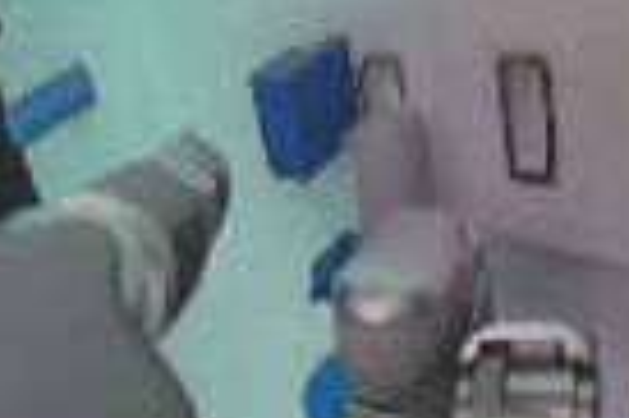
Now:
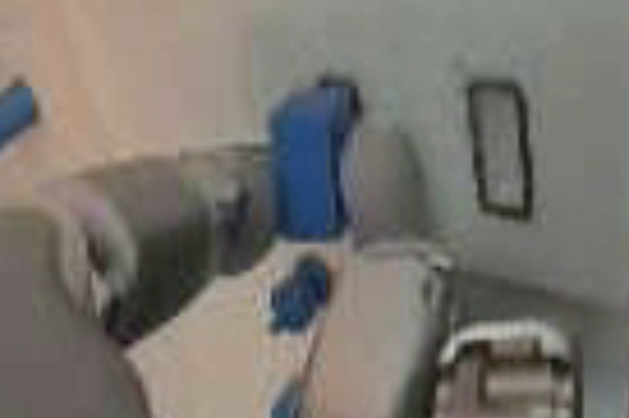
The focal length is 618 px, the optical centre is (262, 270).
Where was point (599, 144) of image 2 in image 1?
[613, 117]
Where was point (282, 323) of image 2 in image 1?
[312, 295]
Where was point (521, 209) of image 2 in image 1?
[545, 176]
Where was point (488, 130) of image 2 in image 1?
[517, 104]
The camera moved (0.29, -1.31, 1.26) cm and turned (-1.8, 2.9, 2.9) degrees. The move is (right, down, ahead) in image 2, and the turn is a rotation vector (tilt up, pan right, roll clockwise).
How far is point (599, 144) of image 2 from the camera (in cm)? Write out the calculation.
In image 1: (613, 117)
Lens distortion: too large to triangulate
Depth ≈ 9.7 cm
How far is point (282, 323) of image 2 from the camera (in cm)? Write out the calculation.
In image 1: (312, 295)
Lens distortion: too large to triangulate
Depth ≈ 17.5 cm
